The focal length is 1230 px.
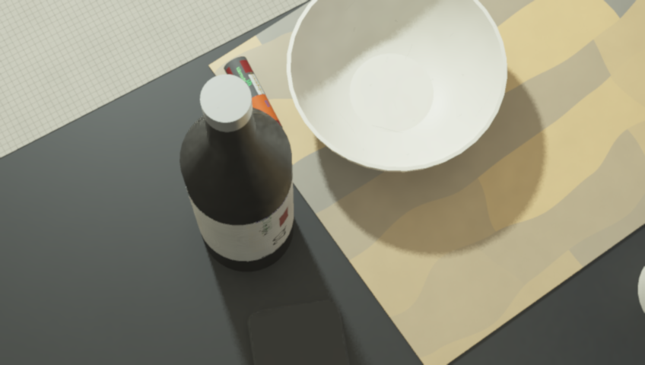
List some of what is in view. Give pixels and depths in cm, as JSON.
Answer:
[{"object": "bowl", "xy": [397, 78], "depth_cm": 104.0}]

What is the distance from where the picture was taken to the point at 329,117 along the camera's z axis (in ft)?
3.337

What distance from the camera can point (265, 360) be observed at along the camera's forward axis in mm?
969

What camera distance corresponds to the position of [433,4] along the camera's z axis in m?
1.026

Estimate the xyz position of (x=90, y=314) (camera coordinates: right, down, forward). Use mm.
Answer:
(-186, 106, 986)

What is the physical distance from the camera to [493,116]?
38.07 inches

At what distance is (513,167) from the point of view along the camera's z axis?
1024 millimetres

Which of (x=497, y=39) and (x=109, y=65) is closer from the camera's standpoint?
(x=497, y=39)

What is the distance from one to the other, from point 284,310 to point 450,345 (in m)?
0.136

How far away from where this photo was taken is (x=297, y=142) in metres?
1.027

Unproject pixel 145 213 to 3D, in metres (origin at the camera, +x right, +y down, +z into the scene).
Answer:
(-0.145, 0.025, 1.010)

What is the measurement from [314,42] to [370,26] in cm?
5.6

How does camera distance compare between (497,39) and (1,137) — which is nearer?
(497,39)

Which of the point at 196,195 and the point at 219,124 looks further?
the point at 196,195

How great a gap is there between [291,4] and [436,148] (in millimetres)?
774

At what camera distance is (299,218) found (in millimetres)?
1011

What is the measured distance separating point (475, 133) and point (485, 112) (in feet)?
0.075

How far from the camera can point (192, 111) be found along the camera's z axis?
1.036 meters
